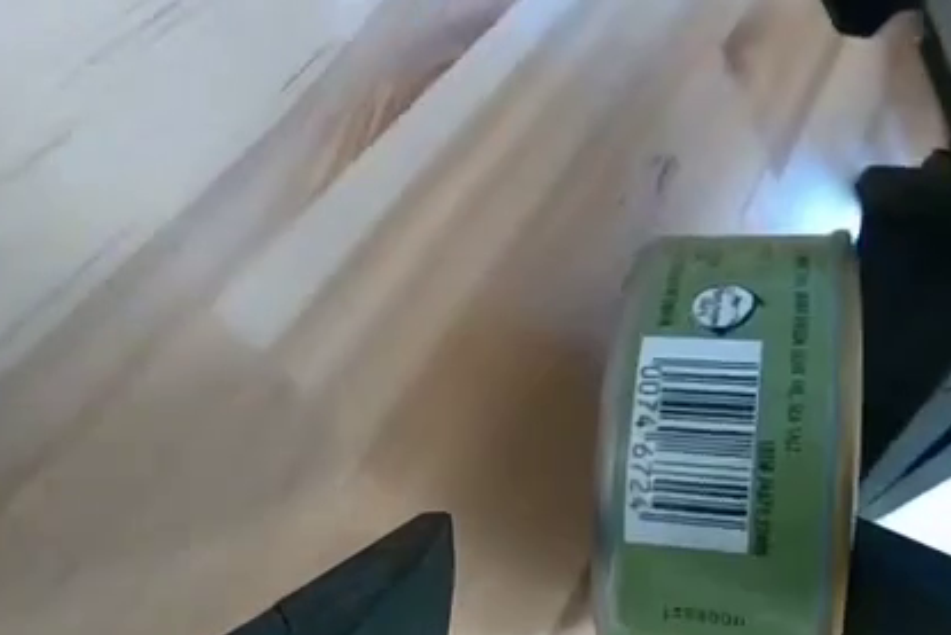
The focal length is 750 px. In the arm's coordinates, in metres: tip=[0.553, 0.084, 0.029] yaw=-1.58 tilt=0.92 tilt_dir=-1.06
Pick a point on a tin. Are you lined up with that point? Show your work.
Tin: pixel (727, 480)
Spot straight below the gripper: (489, 526)
Offset right in the picture ≈ -0.009 m, after correcting for the viewing angle (in raw pixels, the point is right of the landing spot)
Offset up in the picture ≈ 0.010 m
Picture right, in the arm's axes = (cos(yaw), sin(yaw)) = (cos(-1.58), sin(-1.58)) = (-0.009, -1.000)
Picture up, in the arm's axes = (-sin(yaw), cos(yaw)) = (1.000, -0.009)
Move = offset right * picture right + offset up * picture up = -0.009 * (-0.009, -1.000) + 0.010 * (1.000, -0.009) = (0.010, 0.009) m
Target = tip + move = (0.553, 0.084) + (0.010, 0.009) = (0.563, 0.093) m
Length of the move = sqrt(0.010^2 + 0.009^2) = 0.013 m
Lined up (within 0.02 m)? 0.013 < 0.02, so yes
